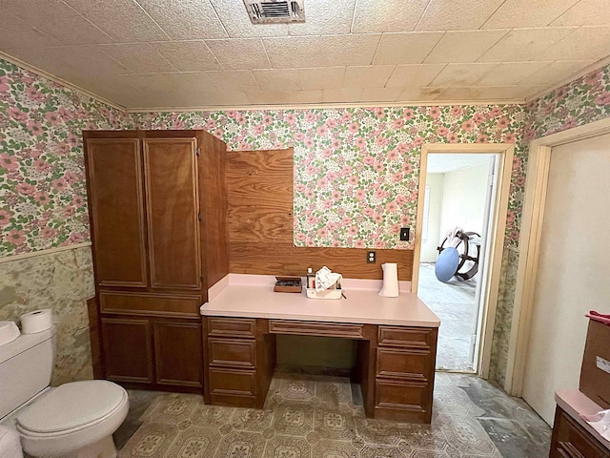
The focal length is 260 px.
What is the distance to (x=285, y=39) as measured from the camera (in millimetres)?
1345

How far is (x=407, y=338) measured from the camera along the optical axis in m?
1.77

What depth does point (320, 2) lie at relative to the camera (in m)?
1.10

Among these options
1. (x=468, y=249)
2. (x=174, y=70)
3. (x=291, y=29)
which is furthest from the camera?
(x=468, y=249)

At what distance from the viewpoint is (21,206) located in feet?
5.22

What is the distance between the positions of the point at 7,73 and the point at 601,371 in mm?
3328

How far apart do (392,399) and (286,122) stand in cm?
228

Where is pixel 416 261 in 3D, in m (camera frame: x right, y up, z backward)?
(0.96, -0.28, -2.26)

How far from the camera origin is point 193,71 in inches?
66.2

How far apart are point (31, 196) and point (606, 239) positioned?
136 inches

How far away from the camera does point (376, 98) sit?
209 cm

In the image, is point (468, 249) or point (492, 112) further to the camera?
point (468, 249)

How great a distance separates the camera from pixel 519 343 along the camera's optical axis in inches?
81.4

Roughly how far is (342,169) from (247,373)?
5.80 feet

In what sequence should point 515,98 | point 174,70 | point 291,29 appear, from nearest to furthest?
point 291,29 → point 174,70 → point 515,98

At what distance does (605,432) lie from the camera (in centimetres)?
96

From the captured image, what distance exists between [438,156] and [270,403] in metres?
4.39

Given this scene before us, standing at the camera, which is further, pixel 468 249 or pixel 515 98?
pixel 468 249

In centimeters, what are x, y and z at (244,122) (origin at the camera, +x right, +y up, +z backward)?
(-53, 93, -230)

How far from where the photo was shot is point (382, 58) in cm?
151

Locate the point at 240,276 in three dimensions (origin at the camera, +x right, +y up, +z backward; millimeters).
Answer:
(-598, -439, -2436)

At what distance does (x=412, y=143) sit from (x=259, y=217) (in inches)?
57.1
